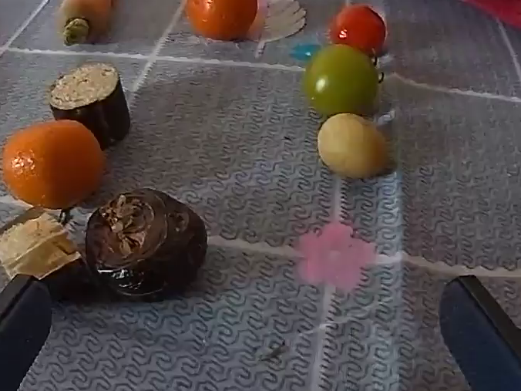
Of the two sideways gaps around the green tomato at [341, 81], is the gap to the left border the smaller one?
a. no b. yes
a. no

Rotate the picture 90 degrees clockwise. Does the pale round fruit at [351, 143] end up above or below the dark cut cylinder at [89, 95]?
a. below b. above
a. below

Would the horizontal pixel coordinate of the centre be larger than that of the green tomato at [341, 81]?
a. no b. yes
a. no

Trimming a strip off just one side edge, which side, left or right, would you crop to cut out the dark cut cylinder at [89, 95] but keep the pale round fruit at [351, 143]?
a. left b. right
a. left

